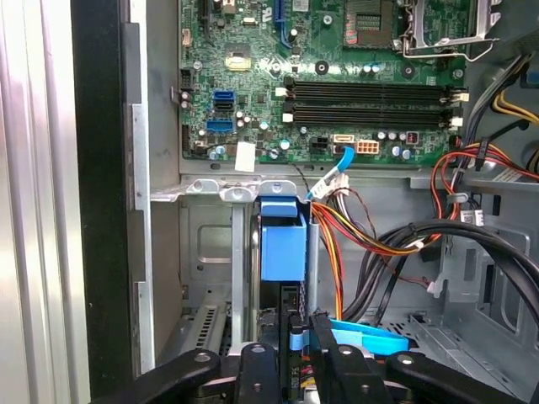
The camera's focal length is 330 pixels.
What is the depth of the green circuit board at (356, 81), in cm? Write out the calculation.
Physical span: about 24.4 cm
Endpoints: (180, 79), (462, 83)
Apparent span = sqrt((462 - 180)^2 + (83 - 79)^2) = 282 px
Depth = focal length * physical span / apparent span = 330 * 24.4 / 282 = 28.6 cm
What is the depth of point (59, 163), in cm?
30.8
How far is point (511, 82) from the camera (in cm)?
27.1
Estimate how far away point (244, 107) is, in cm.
28.8
